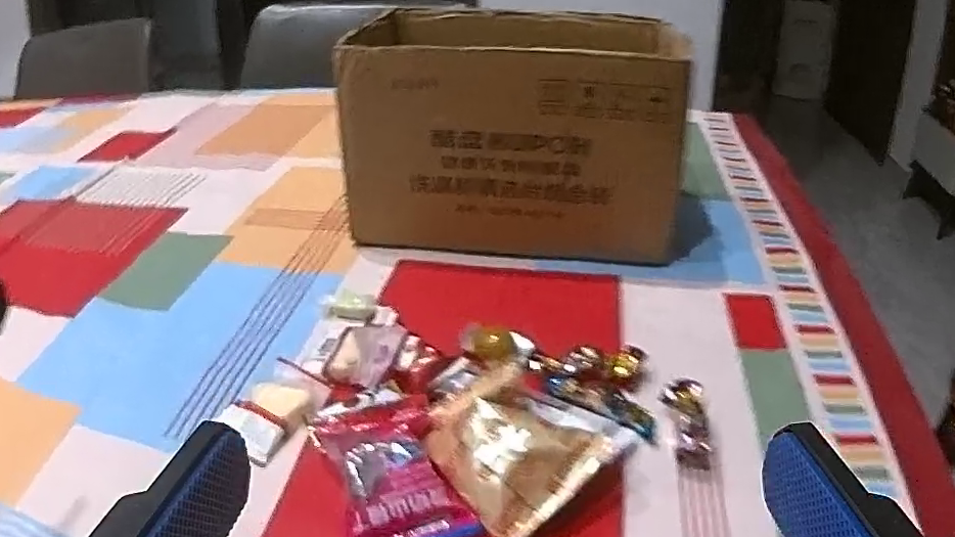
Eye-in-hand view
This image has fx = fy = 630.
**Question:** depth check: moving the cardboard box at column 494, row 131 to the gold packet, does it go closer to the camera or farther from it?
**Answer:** closer

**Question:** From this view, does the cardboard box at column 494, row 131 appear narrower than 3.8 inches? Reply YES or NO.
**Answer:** NO

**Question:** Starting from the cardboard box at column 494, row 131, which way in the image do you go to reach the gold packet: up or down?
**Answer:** down

